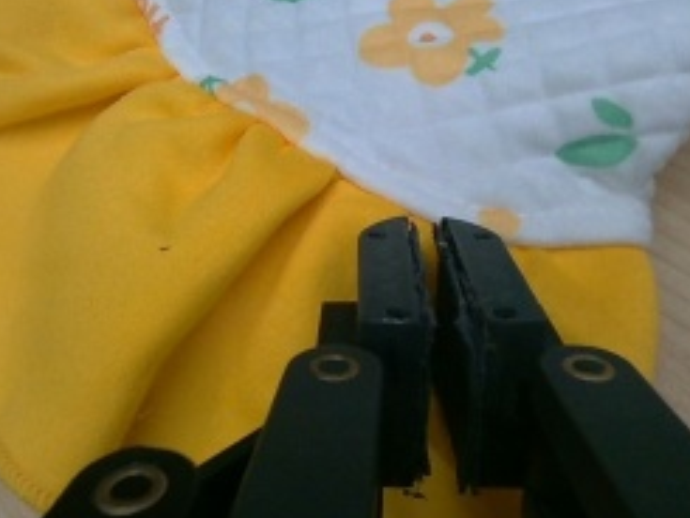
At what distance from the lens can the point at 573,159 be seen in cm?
10.7

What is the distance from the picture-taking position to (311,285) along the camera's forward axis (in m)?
0.10

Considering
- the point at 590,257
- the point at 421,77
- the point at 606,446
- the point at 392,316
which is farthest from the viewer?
the point at 421,77

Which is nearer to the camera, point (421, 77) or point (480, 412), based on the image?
point (480, 412)

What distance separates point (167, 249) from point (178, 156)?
0.02 m

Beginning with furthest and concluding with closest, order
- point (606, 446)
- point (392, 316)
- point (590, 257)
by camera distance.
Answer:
point (590, 257) > point (392, 316) > point (606, 446)

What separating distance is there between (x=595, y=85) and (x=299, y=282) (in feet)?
0.21

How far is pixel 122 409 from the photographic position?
0.09m

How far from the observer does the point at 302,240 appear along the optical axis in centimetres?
10.7

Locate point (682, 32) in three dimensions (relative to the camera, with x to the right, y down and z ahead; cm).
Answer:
(5.8, -3.9, 10.1)

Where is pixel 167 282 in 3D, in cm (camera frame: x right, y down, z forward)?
(-2.7, 0.4, 9.5)

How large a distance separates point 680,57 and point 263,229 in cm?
7.7

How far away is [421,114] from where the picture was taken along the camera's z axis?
0.387ft

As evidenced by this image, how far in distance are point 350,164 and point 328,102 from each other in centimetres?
1.7

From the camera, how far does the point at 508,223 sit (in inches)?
4.10

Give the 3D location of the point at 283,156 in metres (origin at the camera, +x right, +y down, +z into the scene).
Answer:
(-0.011, -0.019, 0.113)

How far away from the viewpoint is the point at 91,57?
0.14 meters

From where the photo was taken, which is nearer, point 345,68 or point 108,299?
point 108,299

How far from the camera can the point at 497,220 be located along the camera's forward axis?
105mm

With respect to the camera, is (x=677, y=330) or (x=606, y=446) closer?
(x=606, y=446)

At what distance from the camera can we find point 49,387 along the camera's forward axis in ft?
0.30

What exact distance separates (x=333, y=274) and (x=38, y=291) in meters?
0.05

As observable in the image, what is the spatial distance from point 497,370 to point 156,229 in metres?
0.06
